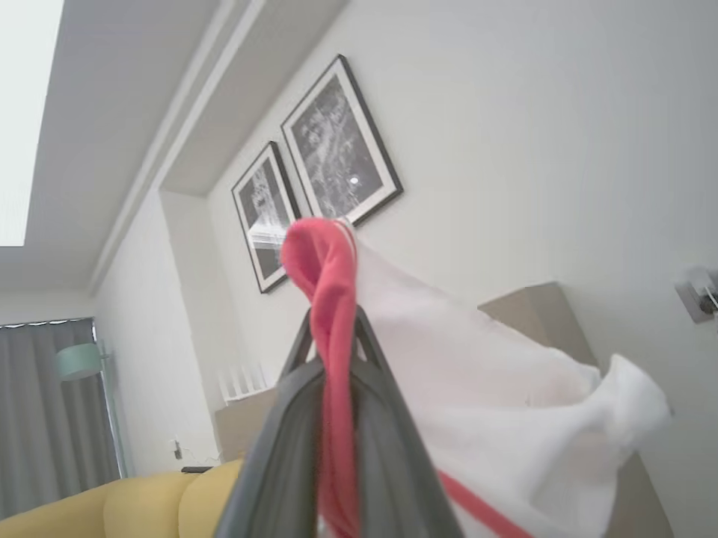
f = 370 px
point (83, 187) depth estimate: 2.12 meters.
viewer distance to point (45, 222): 2.25 meters.
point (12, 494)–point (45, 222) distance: 1.98 meters.
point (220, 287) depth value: 2.02 meters.
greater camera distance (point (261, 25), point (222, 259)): Point (222, 259).
